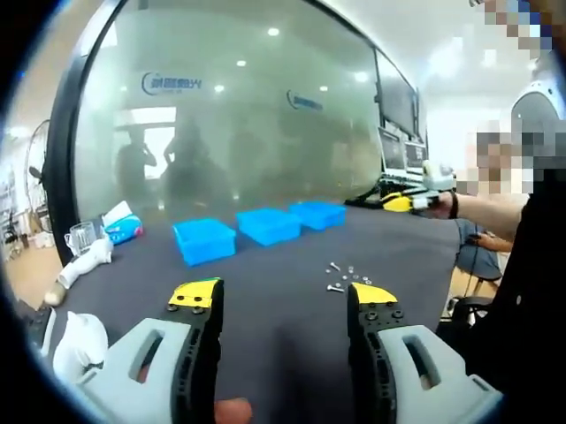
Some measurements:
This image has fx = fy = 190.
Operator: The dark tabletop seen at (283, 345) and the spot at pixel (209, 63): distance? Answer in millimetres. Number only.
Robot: 863
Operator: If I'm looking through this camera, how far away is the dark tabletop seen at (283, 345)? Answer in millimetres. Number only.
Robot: 157
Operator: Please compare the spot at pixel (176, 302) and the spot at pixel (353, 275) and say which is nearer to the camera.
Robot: spot at pixel (176, 302)
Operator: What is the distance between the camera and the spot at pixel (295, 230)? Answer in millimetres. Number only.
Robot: 479
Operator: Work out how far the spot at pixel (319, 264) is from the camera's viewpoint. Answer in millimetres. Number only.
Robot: 339
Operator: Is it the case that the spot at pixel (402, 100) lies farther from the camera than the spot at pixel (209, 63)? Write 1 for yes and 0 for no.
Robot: 1
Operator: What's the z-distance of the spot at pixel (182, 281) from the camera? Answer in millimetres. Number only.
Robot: 266
